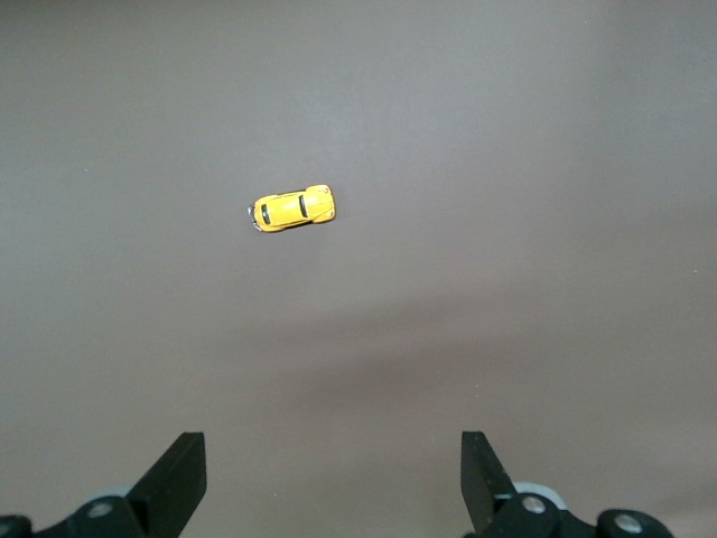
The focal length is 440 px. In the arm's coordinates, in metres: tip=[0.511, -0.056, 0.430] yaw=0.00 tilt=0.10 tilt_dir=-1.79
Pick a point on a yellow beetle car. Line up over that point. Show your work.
Yellow beetle car: pixel (275, 212)
Going straight down, the gripper lands at: (361, 260)
Offset right in the picture ≈ -0.107 m
Offset up in the picture ≈ 0.069 m
Picture right, in the arm's axes = (cos(yaw), sin(yaw)) = (cos(0.00), sin(0.00)) = (1.000, 0.000)
Picture up, in the arm's axes = (-sin(yaw), cos(yaw)) = (0.000, 1.000)
Move = offset right * picture right + offset up * picture up = -0.107 * (1.000, 0.000) + 0.069 * (0.000, 1.000) = (-0.107, 0.069) m
New position = tip + move = (0.511, -0.056) + (-0.107, 0.069) = (0.404, 0.013) m
Length of the move = sqrt((-0.107)^2 + 0.069^2) = 0.127 m
Already lined up (within 0.02 m)? 0.127 >= 0.02, so no
